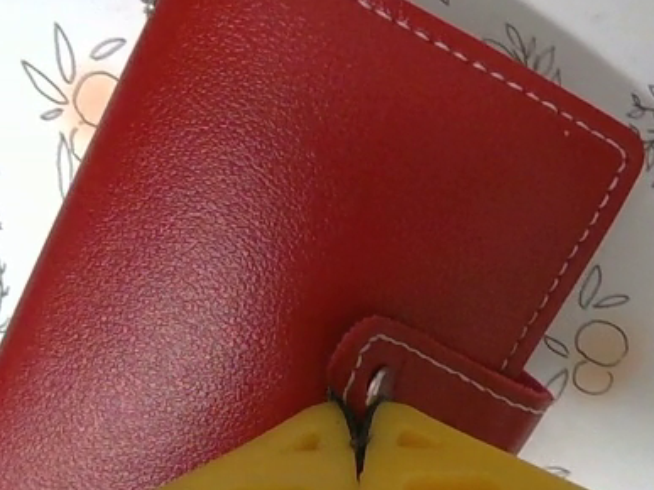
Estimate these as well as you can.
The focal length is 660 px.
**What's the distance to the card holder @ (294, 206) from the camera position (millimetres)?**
Its depth is about 96 millimetres.

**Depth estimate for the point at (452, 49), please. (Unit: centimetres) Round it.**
9 centimetres, roughly.

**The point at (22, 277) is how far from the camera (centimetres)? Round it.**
Estimated at 13 centimetres.

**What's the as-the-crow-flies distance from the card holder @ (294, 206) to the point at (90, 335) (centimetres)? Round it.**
4 centimetres

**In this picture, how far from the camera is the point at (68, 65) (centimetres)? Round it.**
It's 12 centimetres away.

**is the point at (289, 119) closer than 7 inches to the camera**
Yes.

